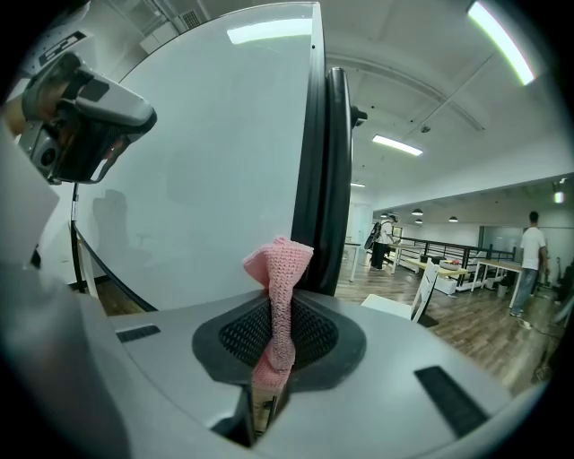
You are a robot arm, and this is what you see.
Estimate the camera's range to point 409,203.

340.0 centimeters.

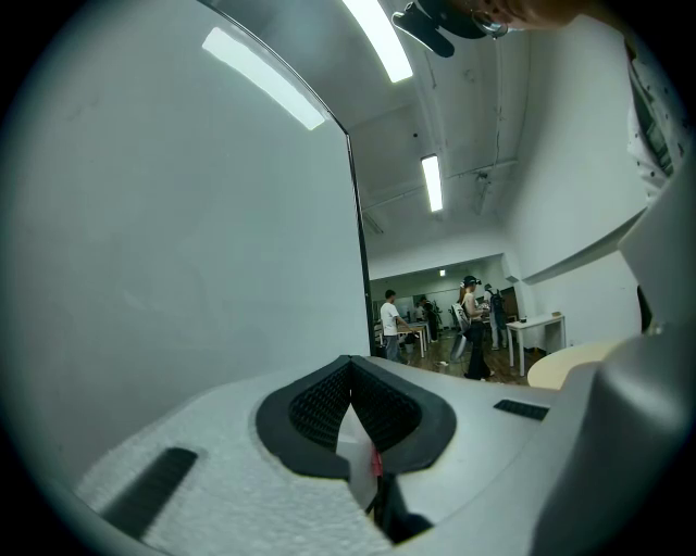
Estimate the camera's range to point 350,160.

37.5 centimeters.

